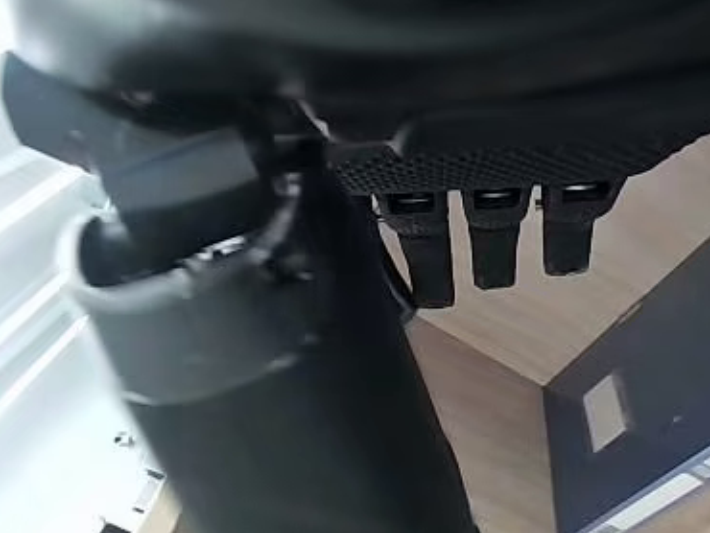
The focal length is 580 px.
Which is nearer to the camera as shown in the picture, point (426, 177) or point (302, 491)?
point (302, 491)

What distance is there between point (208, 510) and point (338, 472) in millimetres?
15

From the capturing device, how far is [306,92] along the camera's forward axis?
0.184 ft

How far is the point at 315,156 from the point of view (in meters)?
0.064

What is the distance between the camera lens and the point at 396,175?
0.081m

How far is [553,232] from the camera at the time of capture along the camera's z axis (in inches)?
5.73

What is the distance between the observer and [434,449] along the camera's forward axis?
0.070 meters

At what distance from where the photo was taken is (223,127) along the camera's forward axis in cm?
5.9

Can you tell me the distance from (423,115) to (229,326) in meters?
0.028

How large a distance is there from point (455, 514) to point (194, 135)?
0.054 metres

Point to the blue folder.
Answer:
(707, 382)

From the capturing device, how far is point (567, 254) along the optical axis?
16.1 centimetres

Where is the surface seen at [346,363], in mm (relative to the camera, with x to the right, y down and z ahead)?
(-1, 10, 62)

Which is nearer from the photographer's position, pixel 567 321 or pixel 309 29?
pixel 309 29

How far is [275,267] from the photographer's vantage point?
2.29 inches

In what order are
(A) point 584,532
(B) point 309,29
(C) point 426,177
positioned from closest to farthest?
1. (B) point 309,29
2. (C) point 426,177
3. (A) point 584,532

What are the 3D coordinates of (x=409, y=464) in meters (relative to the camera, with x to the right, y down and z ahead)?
(0.006, 0.024, 0.066)

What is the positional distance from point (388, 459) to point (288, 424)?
0.013 meters
